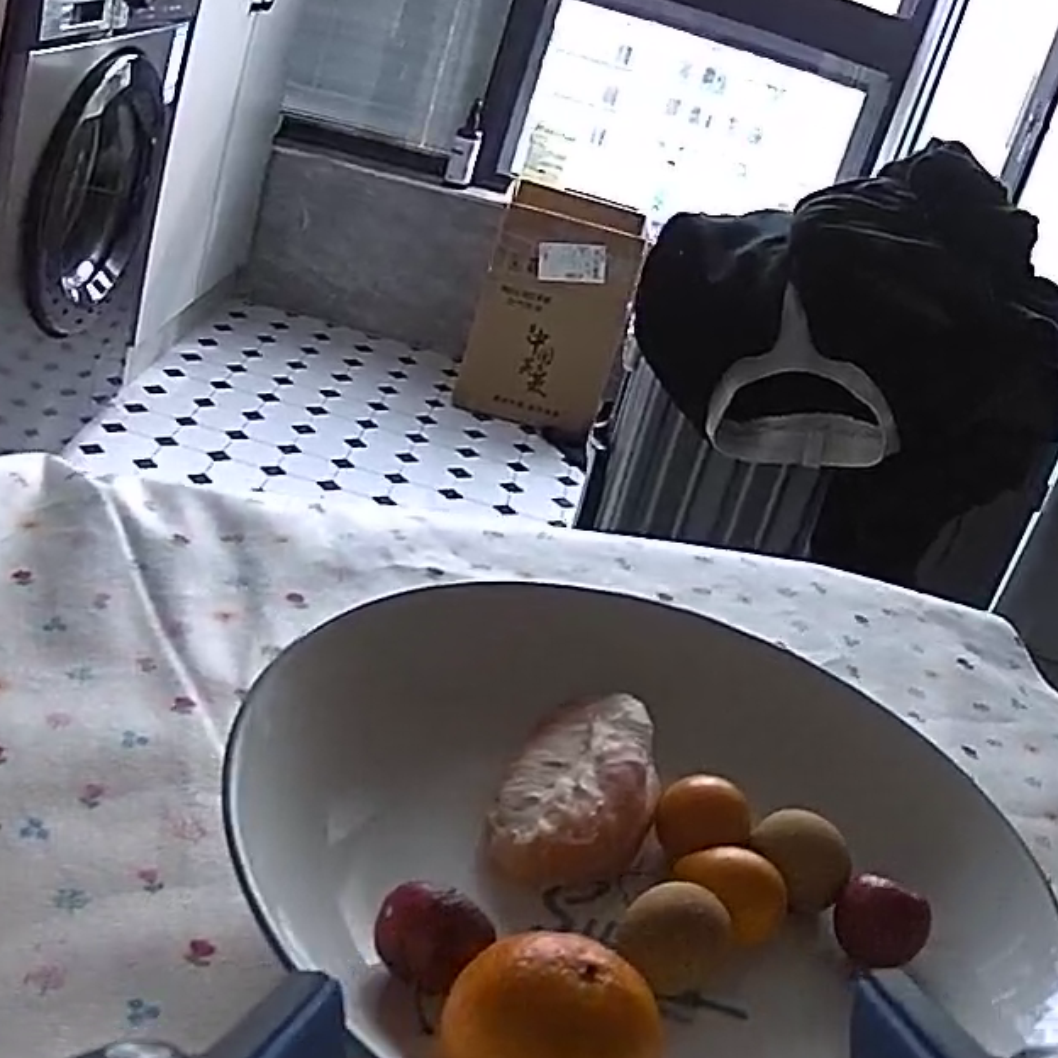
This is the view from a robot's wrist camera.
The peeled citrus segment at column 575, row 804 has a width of 4cm.
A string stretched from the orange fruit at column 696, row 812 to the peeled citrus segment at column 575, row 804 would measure 3cm.
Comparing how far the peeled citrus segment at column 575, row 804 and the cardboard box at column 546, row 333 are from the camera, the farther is the cardboard box.
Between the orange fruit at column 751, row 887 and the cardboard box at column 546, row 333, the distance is 220cm.
